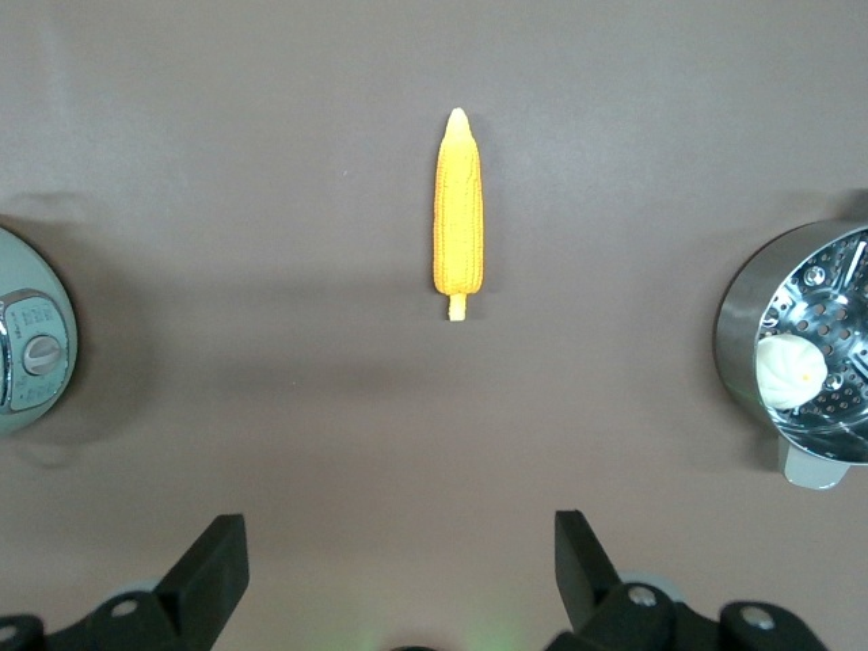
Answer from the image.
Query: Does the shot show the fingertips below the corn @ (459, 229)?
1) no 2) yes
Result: 2)
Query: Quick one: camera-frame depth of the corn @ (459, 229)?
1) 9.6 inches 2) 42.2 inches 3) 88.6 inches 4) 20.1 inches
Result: 4)
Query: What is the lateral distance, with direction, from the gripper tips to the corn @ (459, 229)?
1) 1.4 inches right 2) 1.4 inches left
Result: 1)
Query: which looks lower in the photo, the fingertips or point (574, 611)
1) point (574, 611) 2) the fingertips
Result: 1)
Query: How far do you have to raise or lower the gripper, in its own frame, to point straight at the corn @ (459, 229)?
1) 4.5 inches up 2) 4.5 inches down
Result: 1)
